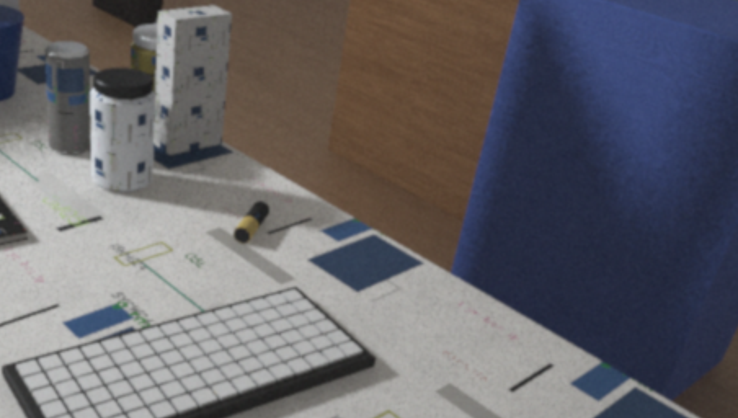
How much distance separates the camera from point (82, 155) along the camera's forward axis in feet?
3.543

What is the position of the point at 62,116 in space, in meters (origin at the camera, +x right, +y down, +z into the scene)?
(-0.380, -0.116, 1.047)

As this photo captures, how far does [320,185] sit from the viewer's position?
9.452 ft

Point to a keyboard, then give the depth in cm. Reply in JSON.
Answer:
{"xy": [178, 376], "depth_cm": 70.1}

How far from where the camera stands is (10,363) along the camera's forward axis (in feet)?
2.241

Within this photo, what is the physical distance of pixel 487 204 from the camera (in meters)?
2.229

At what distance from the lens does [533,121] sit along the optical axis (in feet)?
6.840

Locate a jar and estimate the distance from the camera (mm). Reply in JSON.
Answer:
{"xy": [123, 129], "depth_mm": 967}

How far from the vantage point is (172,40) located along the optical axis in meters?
1.056

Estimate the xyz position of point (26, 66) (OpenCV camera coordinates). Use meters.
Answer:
(-0.541, -0.227, 1.331)

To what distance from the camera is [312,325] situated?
800mm

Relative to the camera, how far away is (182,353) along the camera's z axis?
28.84 inches
